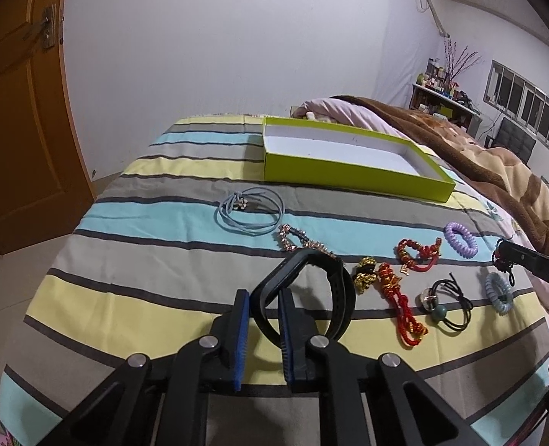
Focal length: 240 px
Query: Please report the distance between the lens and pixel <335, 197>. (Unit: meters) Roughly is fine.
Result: Approximately 0.25 m.
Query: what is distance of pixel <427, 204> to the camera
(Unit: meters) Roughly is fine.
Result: Depth: 0.27 m.
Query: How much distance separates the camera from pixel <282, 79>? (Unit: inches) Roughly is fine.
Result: It's 48 in away.
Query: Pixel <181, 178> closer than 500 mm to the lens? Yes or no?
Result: yes
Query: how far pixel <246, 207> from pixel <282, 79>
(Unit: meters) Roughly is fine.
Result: I'd say 1.32 m.
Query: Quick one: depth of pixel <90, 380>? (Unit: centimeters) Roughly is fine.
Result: Looks like 8 cm.
